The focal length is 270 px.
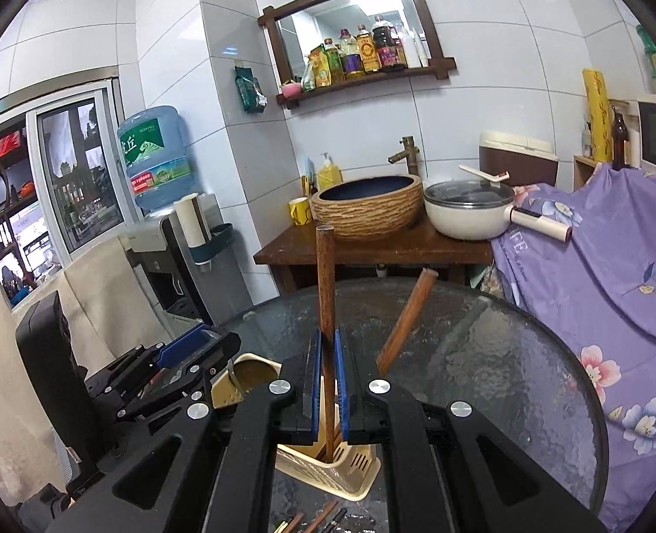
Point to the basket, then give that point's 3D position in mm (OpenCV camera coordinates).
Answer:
(348, 480), at (17, 176, 166)

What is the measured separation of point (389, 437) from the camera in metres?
0.06

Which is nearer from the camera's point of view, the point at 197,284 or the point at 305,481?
the point at 305,481

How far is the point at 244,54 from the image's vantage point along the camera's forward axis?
81.4cm

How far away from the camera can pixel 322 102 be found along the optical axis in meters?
1.01

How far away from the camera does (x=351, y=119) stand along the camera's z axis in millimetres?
1008

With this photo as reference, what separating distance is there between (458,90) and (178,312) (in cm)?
146.8

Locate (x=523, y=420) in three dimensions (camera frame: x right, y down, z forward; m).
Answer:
(0.250, 0.196, 0.227)

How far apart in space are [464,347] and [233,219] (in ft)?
2.98

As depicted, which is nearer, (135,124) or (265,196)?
(135,124)

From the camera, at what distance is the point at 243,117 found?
0.87 m

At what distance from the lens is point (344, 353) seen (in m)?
0.10

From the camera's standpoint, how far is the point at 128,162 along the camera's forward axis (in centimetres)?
72.1

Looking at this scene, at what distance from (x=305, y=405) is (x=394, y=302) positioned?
0.48m

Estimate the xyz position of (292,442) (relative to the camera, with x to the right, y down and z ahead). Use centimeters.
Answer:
(-1.0, 5.0, 6.3)

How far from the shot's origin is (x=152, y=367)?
16.7 centimetres

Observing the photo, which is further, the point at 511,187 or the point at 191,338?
the point at 511,187

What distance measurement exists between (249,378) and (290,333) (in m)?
0.28
